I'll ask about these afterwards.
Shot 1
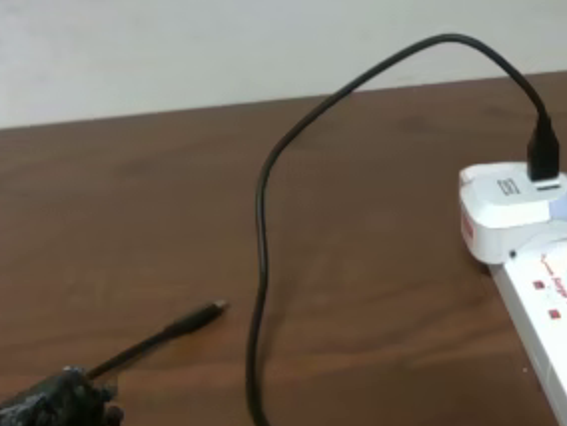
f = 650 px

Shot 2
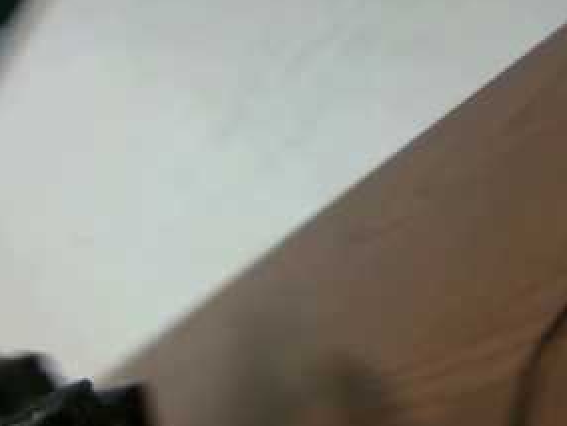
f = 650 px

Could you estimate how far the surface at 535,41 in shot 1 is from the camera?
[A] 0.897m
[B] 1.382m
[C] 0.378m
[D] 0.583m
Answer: [D]
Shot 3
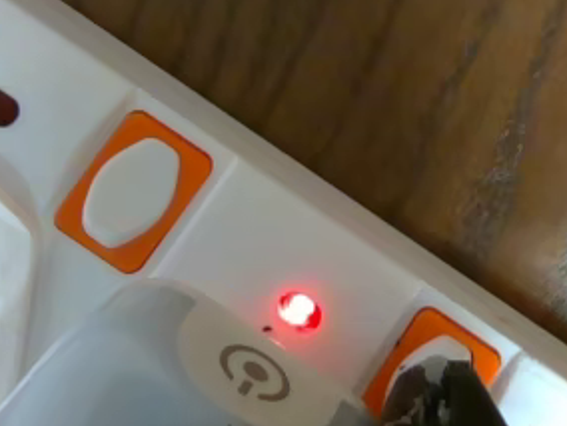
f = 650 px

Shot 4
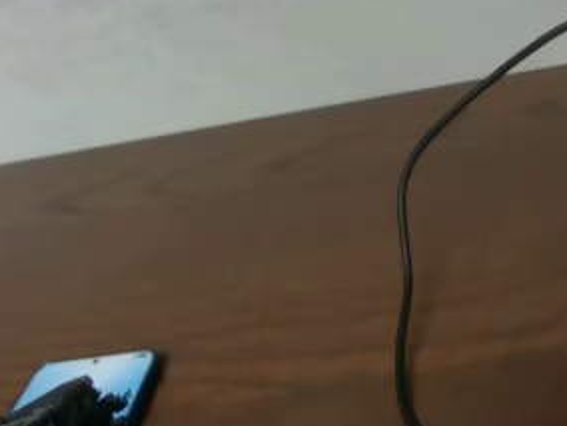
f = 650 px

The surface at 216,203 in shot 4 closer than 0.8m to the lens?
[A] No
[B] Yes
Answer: [B]
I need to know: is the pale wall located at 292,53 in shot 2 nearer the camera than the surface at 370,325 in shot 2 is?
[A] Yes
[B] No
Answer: [B]
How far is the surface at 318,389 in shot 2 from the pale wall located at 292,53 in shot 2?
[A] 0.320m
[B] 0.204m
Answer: [A]
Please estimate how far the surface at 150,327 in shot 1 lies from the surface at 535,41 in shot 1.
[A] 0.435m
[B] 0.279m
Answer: [A]
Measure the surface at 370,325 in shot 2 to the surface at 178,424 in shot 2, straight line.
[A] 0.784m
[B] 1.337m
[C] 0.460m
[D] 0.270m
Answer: [D]
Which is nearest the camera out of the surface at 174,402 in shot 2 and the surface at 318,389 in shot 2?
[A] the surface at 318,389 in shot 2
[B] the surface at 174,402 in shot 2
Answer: [A]
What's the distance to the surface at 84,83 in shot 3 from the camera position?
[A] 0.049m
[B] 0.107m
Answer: [B]
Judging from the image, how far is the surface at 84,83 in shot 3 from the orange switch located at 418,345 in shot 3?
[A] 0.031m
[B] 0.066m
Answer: [B]
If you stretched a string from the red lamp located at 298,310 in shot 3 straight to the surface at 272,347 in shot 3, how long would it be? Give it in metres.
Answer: 0.015m
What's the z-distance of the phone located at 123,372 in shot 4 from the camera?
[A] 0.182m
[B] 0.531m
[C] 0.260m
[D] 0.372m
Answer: [D]
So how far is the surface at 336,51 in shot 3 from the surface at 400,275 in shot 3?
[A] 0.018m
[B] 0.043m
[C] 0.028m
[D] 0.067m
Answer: [B]
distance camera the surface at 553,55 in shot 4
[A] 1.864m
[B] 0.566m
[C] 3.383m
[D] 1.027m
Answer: [B]
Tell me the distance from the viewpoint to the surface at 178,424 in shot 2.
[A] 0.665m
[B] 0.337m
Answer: [A]
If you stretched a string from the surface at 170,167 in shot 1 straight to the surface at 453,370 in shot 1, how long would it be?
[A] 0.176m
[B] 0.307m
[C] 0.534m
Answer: [B]
